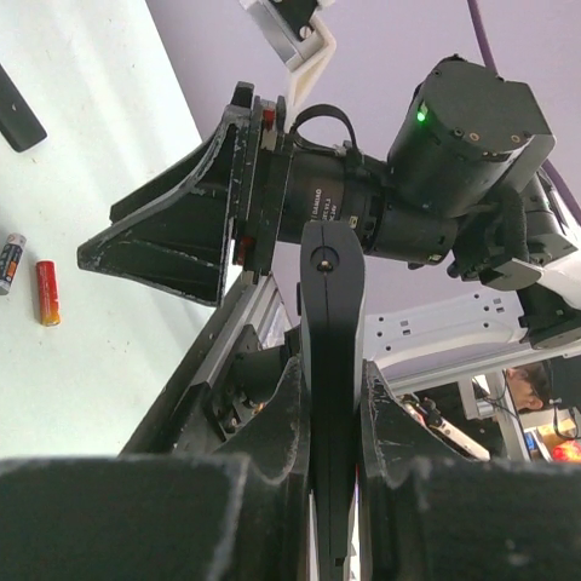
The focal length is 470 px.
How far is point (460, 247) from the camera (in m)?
0.296
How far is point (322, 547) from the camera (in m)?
0.113
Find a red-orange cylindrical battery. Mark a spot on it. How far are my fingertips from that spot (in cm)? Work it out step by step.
Where the fingertips would meet: pixel (338, 350), depth ≈ 14.9 cm
Red-orange cylindrical battery: pixel (45, 266), depth ≈ 31.2 cm
Ahead = object depth − fingertip depth = 31.2 − 14.9 = 16.3 cm
Right of the fingertips ≈ -19.7 cm
Down from the fingertips ≈ -3.6 cm
Distance = √(ahead² + right² + down²) = √(16.3² + (-19.7)² + (-3.6)²) = 25.8 cm
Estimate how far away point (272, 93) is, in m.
0.728
